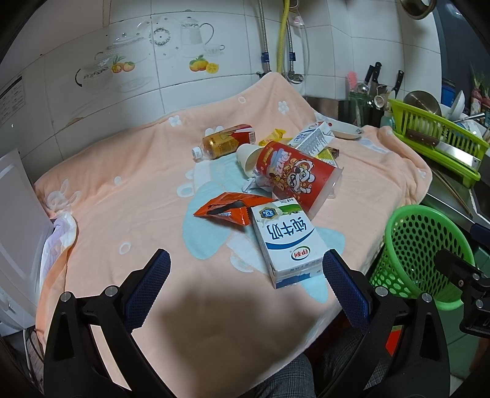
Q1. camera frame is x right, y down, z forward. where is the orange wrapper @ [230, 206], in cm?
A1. (-2.2, 1.2, 26.1)

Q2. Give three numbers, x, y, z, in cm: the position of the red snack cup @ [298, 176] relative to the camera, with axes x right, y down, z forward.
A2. (6.9, -2.8, 24.2)

